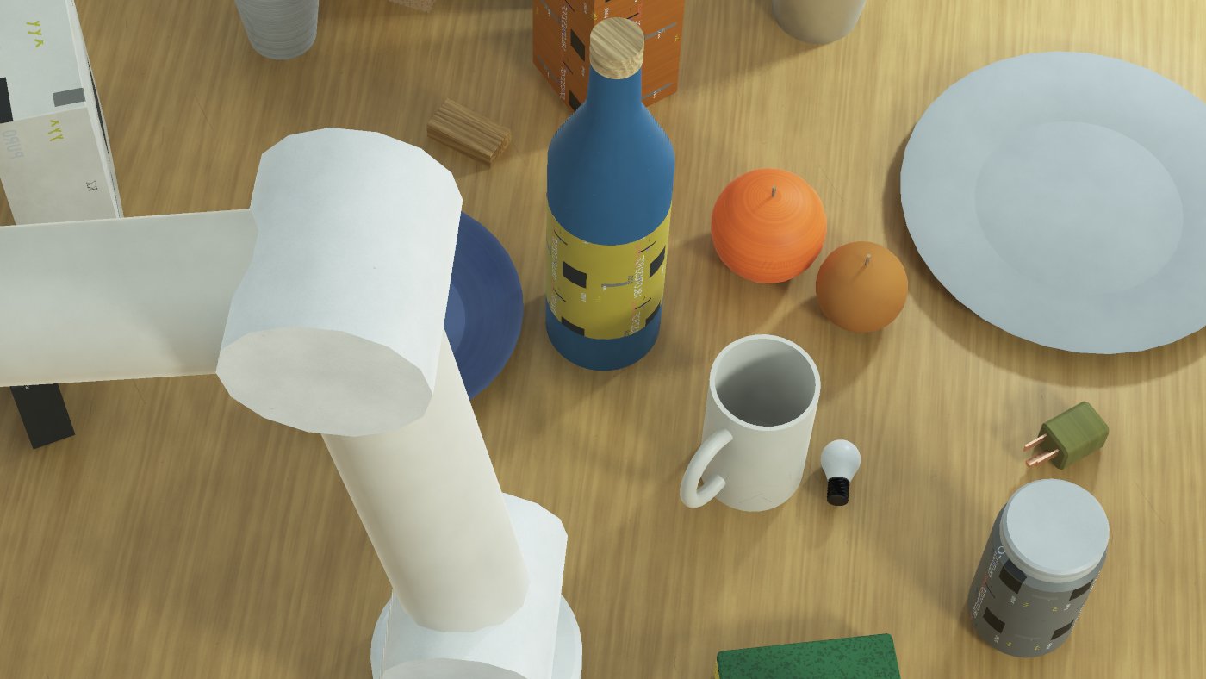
<question>Out of the block near (469,133) and the bottle near (608,212), which one is the farther away?</question>
<answer>the block</answer>
<question>Out of the spot at (701,3) and the jar near (1038,568), which one is the farther away?</question>
<answer>the spot at (701,3)</answer>
<question>Out of the mug near (747,451) and the spot at (972,108), which one is the farther away?</question>
<answer>the spot at (972,108)</answer>
